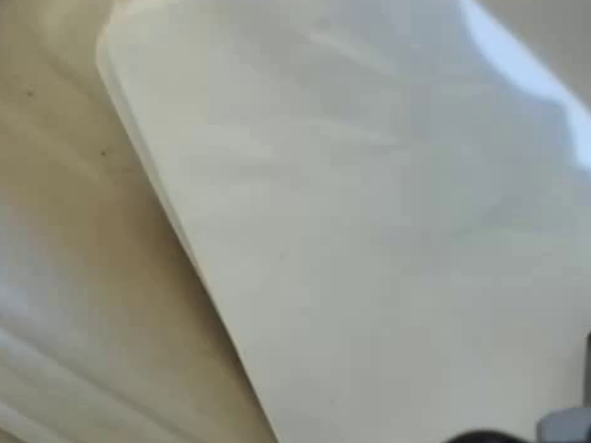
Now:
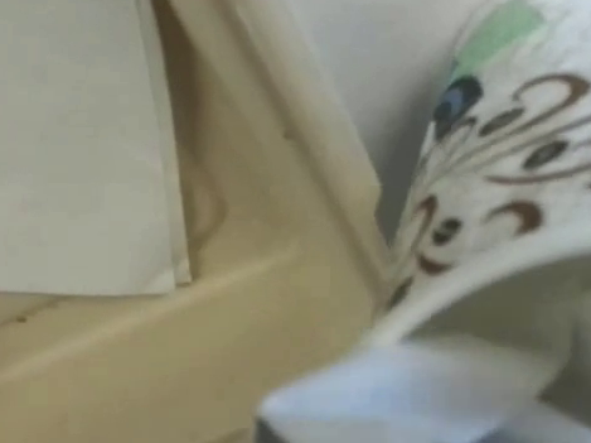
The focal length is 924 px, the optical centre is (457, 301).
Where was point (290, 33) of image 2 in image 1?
out of view
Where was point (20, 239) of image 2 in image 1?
out of view
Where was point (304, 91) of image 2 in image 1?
out of view
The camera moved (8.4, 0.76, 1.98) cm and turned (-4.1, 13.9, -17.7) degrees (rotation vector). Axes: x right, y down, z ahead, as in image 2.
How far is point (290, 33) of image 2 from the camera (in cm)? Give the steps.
Same point in image 1: out of view, so can't triangulate
Depth by eye ≈ 15.8 cm
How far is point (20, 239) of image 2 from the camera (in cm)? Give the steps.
Same point in image 1: out of view, so can't triangulate
Depth by eye ≈ 21.6 cm
